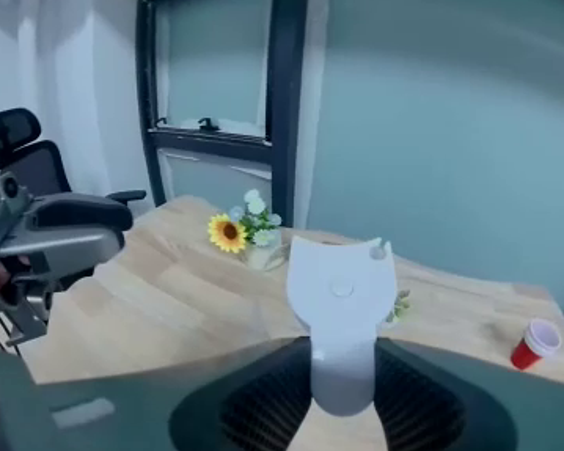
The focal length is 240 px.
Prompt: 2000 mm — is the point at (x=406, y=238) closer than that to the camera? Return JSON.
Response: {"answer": true}

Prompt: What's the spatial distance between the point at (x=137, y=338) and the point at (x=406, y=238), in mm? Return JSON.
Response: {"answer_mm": 977}

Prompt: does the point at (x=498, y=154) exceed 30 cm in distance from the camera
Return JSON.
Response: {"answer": true}

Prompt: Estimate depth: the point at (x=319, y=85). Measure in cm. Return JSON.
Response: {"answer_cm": 82.8}

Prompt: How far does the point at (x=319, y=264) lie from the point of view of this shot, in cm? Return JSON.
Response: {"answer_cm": 11.8}

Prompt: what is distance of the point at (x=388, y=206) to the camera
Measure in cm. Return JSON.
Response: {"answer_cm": 90.7}

